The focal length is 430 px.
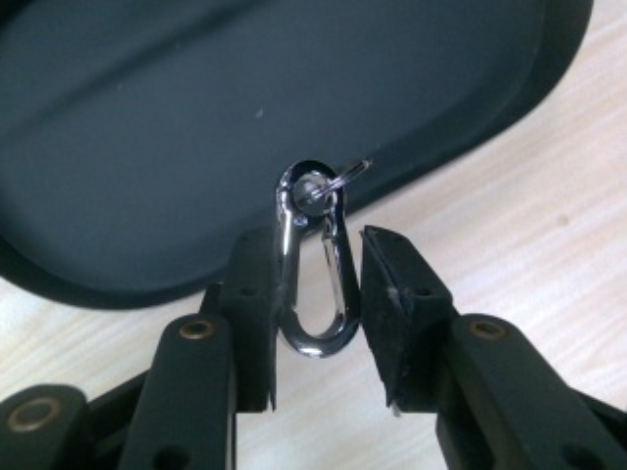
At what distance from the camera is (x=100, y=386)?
19.6 centimetres

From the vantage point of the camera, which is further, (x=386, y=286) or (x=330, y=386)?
(x=330, y=386)

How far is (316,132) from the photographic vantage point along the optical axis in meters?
0.206

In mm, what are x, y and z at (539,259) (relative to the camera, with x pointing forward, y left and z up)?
(236, -120, -13)

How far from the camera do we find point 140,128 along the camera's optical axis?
190 mm

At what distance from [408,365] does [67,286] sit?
0.164 metres

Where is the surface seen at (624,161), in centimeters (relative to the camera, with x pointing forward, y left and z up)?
(24.2, -16.6, 4.0)

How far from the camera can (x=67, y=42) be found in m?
0.181

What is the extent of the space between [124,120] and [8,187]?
60 mm

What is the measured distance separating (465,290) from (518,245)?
1.46 inches

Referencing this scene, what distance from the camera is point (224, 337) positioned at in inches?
2.71

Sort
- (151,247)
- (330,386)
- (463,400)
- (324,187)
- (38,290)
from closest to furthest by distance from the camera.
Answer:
(463,400), (324,187), (38,290), (151,247), (330,386)

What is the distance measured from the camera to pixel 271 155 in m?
0.203

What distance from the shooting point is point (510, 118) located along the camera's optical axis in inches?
8.18

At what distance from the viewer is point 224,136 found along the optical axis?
19.8 cm

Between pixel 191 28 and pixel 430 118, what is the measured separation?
123 mm

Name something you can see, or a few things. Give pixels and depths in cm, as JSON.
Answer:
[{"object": "black oval tray", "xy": [106, 138], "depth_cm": 18.8}, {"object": "small shiny metal snap hook", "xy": [314, 265], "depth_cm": 21.2}]

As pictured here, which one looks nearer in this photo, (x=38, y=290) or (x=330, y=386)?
(x=38, y=290)
